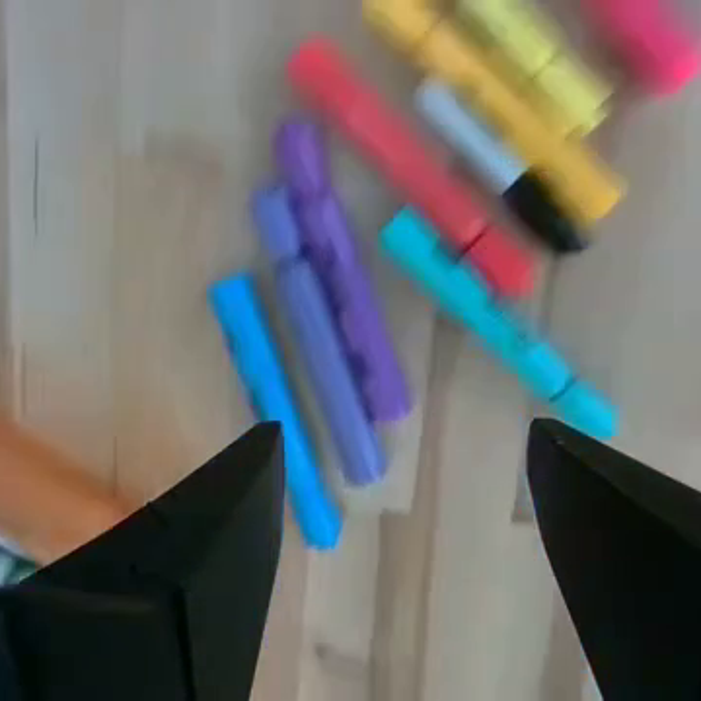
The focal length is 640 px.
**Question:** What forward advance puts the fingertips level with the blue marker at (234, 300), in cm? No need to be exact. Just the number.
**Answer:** 14

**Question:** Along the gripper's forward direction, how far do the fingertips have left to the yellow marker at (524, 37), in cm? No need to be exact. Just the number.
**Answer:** 15

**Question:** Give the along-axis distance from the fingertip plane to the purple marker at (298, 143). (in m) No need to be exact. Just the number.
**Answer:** 0.15

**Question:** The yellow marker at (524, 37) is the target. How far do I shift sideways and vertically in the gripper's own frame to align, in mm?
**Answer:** right 48, up 80

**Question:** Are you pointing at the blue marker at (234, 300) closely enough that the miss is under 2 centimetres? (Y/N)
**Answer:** N.

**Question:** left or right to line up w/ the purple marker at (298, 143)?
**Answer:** left

